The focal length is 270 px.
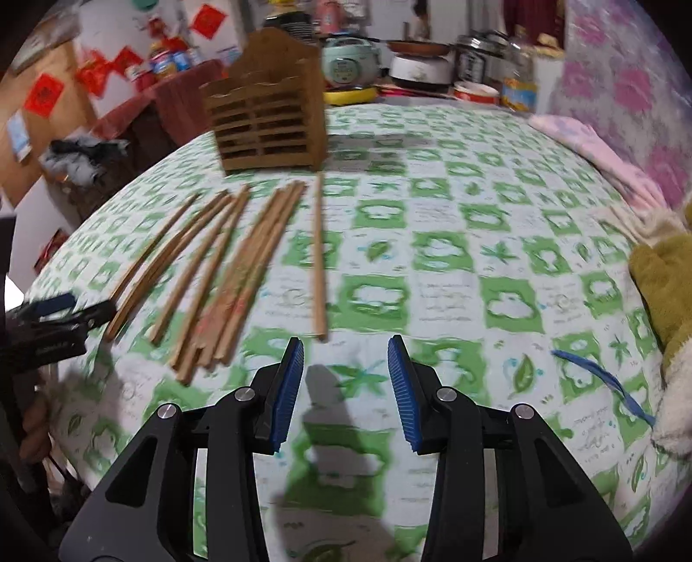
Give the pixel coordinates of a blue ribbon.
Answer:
(606, 381)

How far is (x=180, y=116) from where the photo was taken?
1310 millimetres

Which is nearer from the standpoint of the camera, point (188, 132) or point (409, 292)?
point (409, 292)

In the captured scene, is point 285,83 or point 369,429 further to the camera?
point 285,83

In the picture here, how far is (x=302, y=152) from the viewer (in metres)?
0.288

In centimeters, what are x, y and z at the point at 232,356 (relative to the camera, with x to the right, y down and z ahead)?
(-6.6, 4.6, 14.0)

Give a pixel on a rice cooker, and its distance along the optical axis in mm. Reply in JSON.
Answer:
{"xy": [350, 65], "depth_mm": 730}

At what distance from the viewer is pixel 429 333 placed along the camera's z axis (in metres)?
0.140

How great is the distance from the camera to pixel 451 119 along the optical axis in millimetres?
449

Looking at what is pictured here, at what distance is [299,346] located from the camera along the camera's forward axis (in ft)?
0.362

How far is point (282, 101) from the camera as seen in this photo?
24.6 centimetres

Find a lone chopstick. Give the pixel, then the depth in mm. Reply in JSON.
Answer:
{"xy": [318, 255], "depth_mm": 193}

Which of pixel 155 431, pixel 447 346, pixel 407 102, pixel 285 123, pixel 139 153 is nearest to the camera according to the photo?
pixel 155 431

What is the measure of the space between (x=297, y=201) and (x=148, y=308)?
170 millimetres

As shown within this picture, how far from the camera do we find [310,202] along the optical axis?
0.249 metres

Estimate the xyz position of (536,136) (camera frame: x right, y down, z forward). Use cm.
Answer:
(40.3, -29.6, 39.7)

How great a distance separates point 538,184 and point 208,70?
2284 mm

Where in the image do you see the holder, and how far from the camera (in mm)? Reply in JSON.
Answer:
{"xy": [270, 126], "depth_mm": 271}

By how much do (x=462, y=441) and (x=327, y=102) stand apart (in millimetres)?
809

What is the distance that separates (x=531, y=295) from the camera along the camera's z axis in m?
0.149

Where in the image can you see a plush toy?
(666,276)

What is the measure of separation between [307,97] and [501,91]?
84.0cm

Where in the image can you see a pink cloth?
(606, 159)
